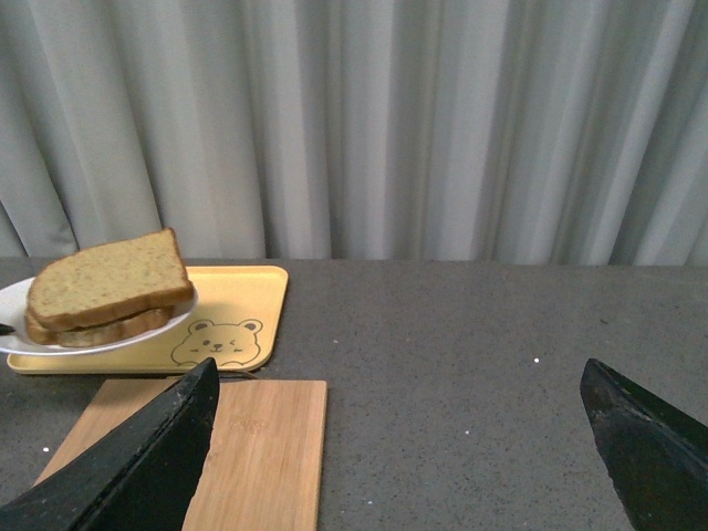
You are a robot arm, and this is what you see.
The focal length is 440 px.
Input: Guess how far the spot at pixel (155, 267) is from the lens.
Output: 47.4 cm
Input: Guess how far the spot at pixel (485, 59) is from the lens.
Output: 58.1 cm
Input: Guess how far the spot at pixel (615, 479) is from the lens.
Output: 8.8 cm
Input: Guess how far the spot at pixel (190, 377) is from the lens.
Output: 8.9 cm
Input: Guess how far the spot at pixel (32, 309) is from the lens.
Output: 42.5 cm
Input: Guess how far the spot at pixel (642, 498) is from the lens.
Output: 8.1 cm
